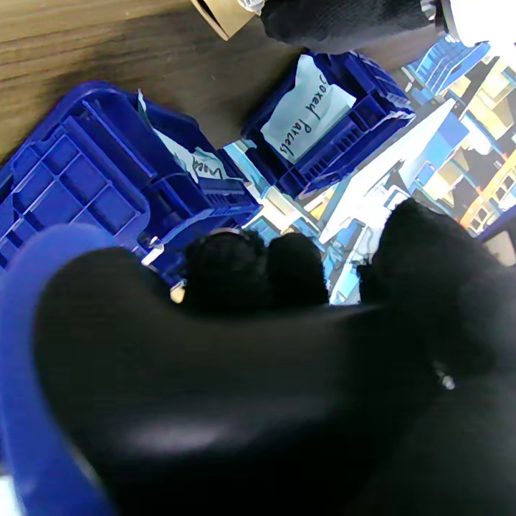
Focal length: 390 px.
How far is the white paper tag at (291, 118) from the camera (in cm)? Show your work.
Real size ≈ 12.1 cm
Opposite edges: (269, 142), (327, 81)
Size in the image = √((327 − 269)² + (142 − 81)²) = 84 px
Distance from the camera = focal length × real size / size in the image = 390 × 12.1 / 84 = 56.2 cm
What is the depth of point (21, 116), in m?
0.298
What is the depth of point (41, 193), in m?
0.279
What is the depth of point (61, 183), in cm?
27.5
